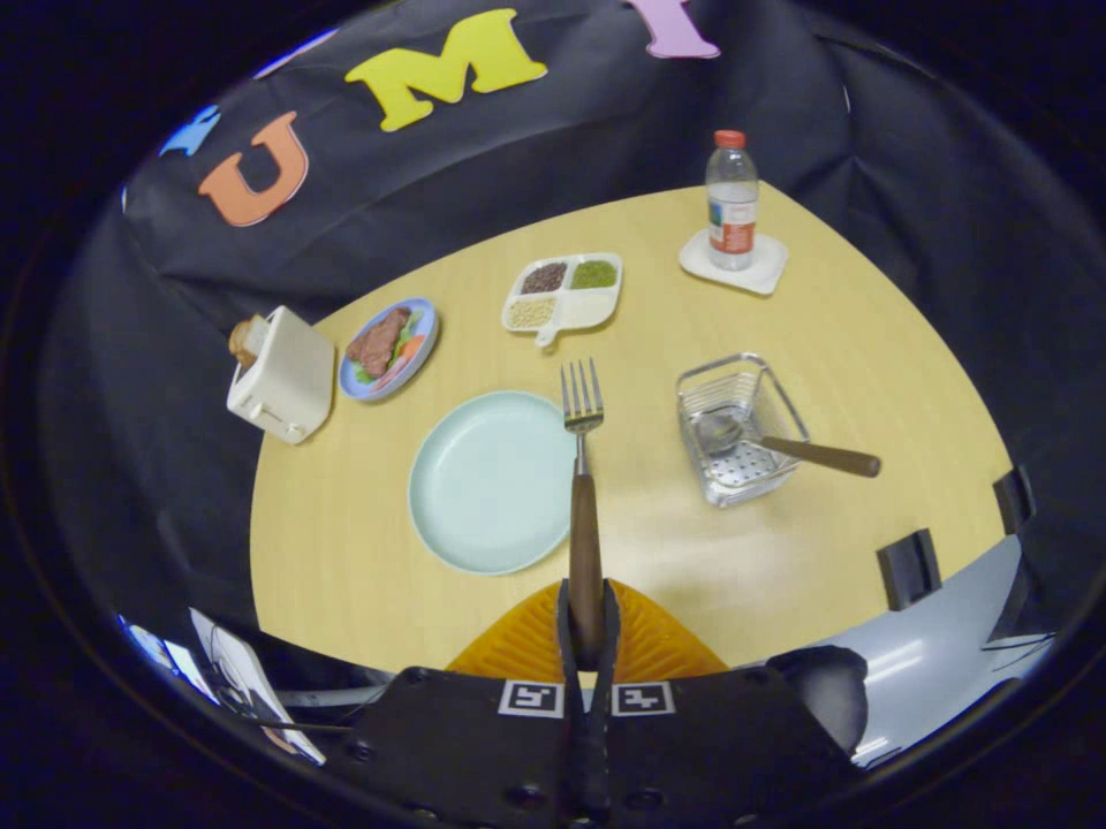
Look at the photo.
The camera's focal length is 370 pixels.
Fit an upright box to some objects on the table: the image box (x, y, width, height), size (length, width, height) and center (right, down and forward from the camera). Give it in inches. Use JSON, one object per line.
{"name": "light blue plate", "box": [408, 391, 168, 184], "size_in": [8.4, 7.1, 0.6], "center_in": [-2.8, 3.0, 14.6]}

